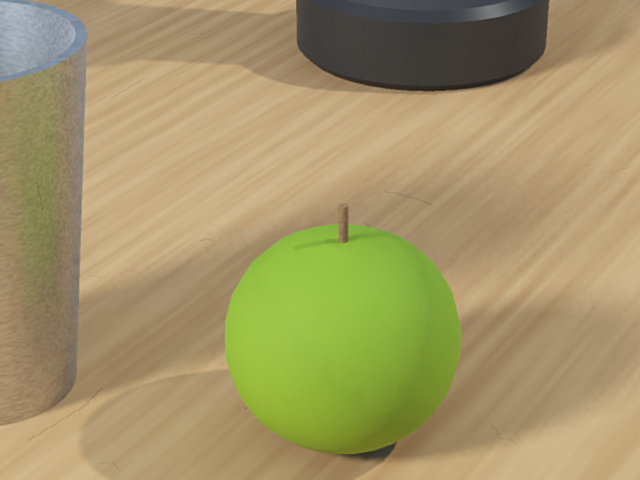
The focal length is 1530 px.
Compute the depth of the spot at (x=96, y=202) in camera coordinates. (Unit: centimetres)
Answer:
Approx. 54.1 cm
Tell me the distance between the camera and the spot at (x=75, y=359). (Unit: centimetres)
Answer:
Approx. 43.3 cm
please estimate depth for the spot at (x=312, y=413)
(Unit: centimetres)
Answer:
Approx. 37.9 cm
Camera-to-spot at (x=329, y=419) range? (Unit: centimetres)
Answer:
Approx. 37.9 cm
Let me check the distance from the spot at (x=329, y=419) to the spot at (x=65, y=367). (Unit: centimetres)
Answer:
Approx. 8.7 cm
